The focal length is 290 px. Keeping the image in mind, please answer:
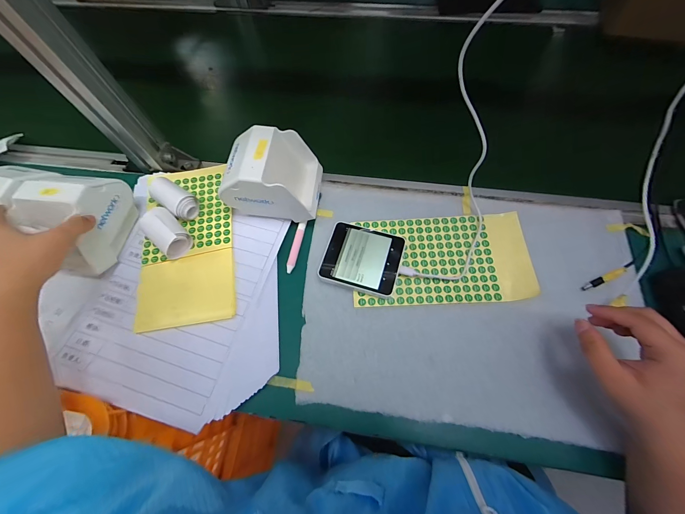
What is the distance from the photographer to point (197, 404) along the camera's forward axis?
331 mm

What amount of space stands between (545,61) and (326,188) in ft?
2.20

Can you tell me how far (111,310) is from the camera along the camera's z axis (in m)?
0.38

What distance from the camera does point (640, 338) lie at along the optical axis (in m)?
0.26

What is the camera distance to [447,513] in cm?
21.0

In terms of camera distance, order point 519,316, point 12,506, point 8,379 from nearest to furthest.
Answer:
point 12,506
point 8,379
point 519,316

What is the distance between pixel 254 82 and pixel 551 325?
82.3 cm

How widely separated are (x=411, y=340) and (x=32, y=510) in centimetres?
32.8

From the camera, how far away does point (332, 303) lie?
0.37 meters

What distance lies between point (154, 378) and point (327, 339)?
207 millimetres

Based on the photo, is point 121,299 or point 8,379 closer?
point 8,379

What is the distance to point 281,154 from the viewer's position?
0.37 metres

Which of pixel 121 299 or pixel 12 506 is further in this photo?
pixel 121 299

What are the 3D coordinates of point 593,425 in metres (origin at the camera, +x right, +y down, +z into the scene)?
(0.259, 0.173, 0.303)

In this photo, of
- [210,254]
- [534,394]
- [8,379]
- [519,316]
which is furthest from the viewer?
[210,254]

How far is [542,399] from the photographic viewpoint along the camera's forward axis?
0.32 metres

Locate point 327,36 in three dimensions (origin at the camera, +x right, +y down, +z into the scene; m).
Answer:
(-0.034, -0.505, 0.676)

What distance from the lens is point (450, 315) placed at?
36.0 cm

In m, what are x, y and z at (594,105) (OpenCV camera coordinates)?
(0.465, -0.279, 0.544)

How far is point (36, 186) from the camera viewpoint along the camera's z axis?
13.64 inches

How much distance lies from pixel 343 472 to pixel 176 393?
0.688 ft

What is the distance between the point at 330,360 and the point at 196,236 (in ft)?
0.81

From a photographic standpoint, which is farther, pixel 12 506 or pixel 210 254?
pixel 210 254
